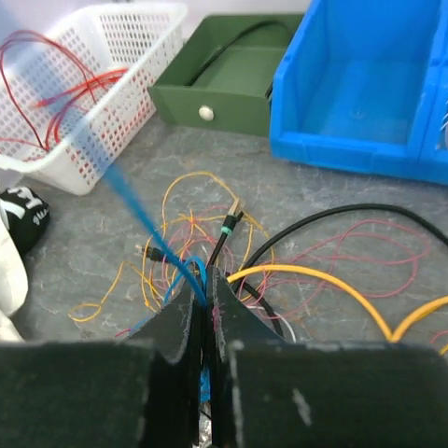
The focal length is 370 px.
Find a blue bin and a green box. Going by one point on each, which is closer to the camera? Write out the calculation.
Blue bin: pixel (357, 83), depth ~ 49.7 cm
Green box: pixel (241, 84), depth ~ 56.4 cm
Comparison: 49.7 < 56.4
Answer: blue bin
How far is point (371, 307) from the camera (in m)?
0.331
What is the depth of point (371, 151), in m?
0.366
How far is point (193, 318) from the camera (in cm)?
9.3
